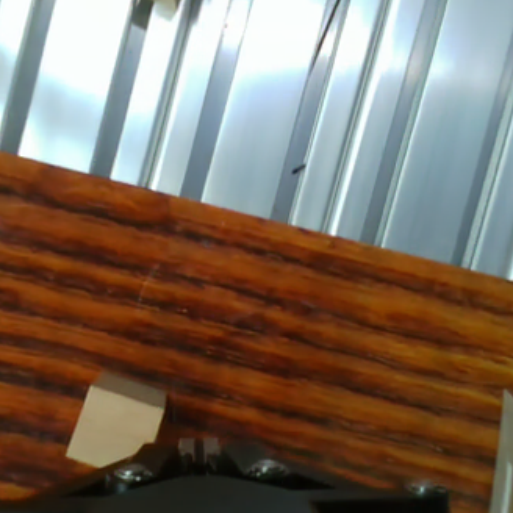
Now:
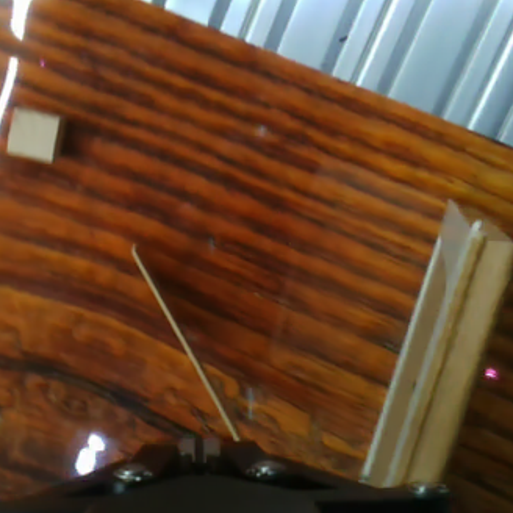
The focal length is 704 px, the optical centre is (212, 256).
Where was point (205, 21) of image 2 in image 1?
[84, 169]
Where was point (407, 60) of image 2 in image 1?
[400, 188]
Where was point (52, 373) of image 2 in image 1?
out of view
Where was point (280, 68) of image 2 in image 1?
[210, 224]
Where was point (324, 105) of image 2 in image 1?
[286, 271]
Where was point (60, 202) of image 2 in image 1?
out of view
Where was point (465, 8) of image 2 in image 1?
[473, 103]
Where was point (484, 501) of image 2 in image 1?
out of view
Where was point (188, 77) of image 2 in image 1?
[68, 257]
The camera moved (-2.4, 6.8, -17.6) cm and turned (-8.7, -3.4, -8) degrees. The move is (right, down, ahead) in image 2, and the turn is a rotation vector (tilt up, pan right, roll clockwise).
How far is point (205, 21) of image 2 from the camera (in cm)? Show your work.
Same point in image 1: (84, 169)
Lens distortion: small
Without the rotation = (84, 169) rotated by (8.7, 3.4, 8) degrees = (144, 44)
Shift in x = 144 − 205 = -61 px
Pixels from centre = 144 − 212 = -68 px
Depth = (focal length × move right − pixels from centre × move ahead) / shift = (704 × (-2.4) − (-68) × (-17.6)) / (-61) = (-1689.6 − 1196.8) / (-61) = -2886.4 / (-61) = 47.3 cm
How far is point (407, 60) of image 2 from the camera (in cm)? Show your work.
Same point in image 1: (400, 188)
Lens distortion: small
Without the rotation = (400, 188) rotated by (8.7, 3.4, 8) degrees = (466, 107)
Shift in x = 466 − 407 = 59 px
Pixels from centre = 466 − 212 = 254 px
Depth = (focal length × move right − pixels from centre × move ahead) / shift = (704 × (-2.4) − 254 × (-17.6)) / 59 = (-1689.6 − (-4470.4)) / 59 = 2780.8 / 59 = 47.1 cm
